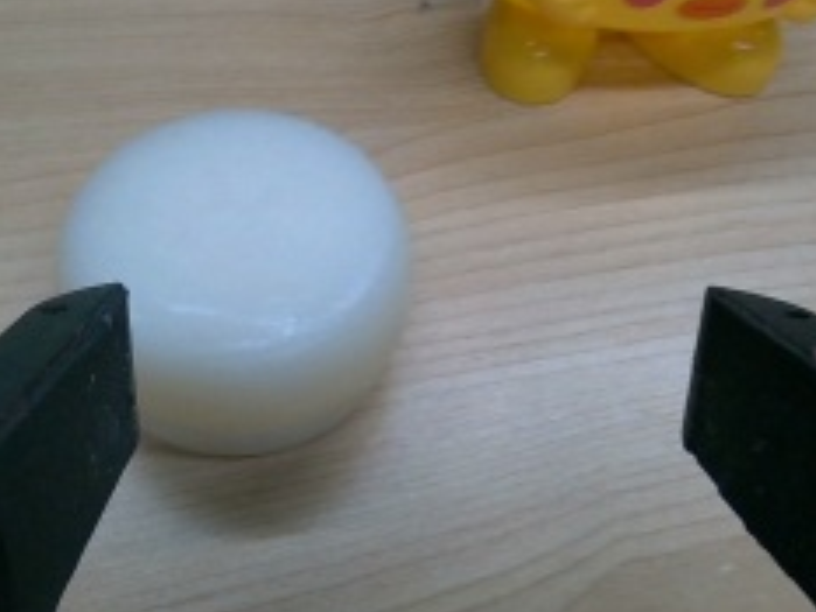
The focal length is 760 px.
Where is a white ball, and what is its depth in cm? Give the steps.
Pixel: (239, 222)
Opposite edges: (164, 126), (332, 425)
Size in the image = sqrt((332 - 164)^2 + (425 - 126)^2) = 343 px
Actual size ≈ 6.6 cm
Distance from the camera = focal length * actual size / size in the image = 760 * 6.6 / 343 = 14.6 cm
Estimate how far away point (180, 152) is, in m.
0.145
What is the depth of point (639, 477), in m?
0.152
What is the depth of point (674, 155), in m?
0.206
